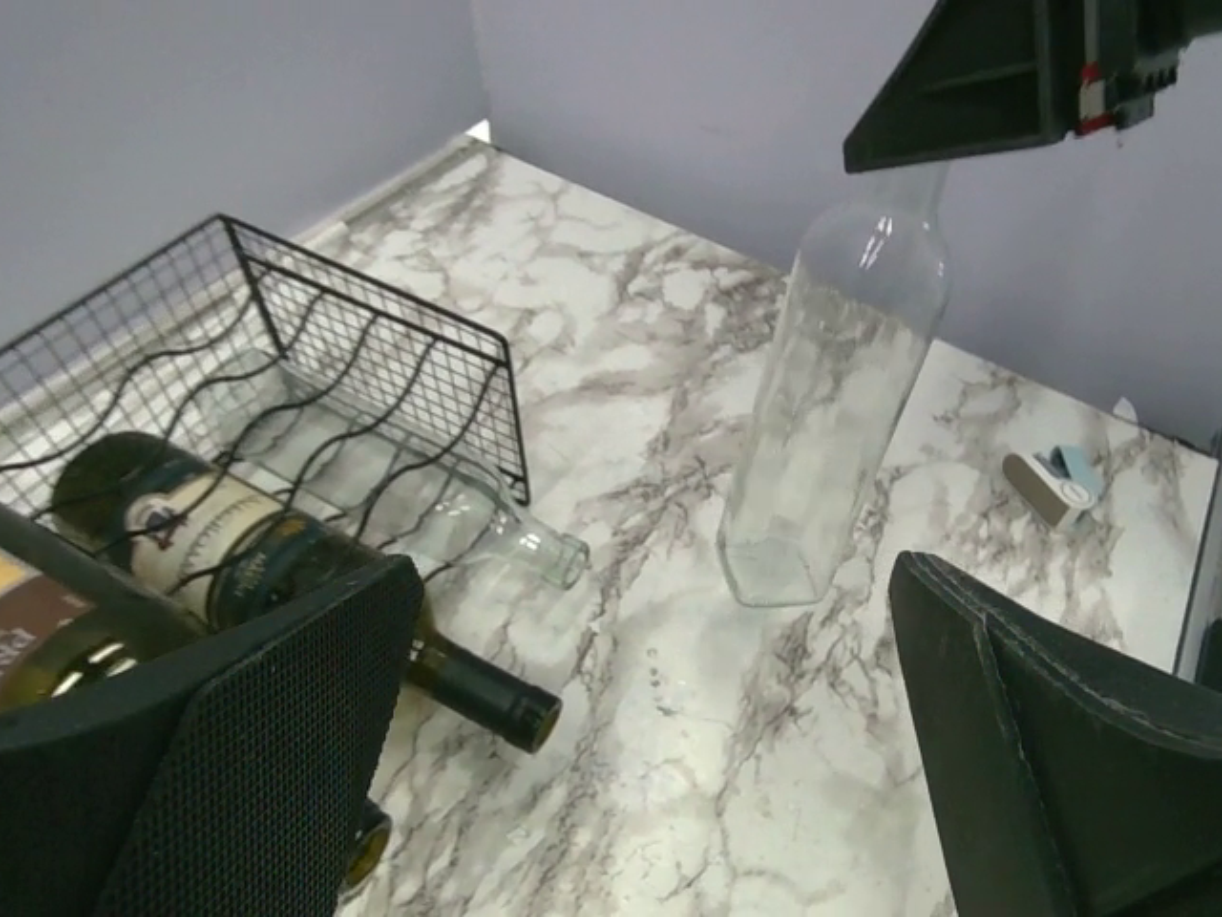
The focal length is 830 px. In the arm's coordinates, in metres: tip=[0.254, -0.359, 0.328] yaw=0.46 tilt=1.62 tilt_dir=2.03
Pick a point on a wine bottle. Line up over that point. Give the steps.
Wine bottle: at (14, 621)
Going straight down, the gripper lands: below the image
Error right in the image ≈ -0.203 m
Error up in the image ≈ 0.061 m
Image right, in the arm's axes = (cos(yaw), sin(yaw)) = (cos(0.46), sin(0.46)) = (0.896, 0.444)
Image up, in the arm's axes = (-sin(yaw), cos(yaw)) = (-0.444, 0.896)
Move = error right * image right + error up * image up = -0.203 * (0.896, 0.444) + 0.061 * (-0.444, 0.896) = (-0.209, -0.035) m
Target = tip + move = (0.254, -0.359) + (-0.209, -0.035) = (0.045, -0.394) m
Distance to move = sqrt((-0.209)^2 + (-0.035)^2) = 0.212 m
Already lined up (within 0.02 m)? 0.212 >= 0.02, so no
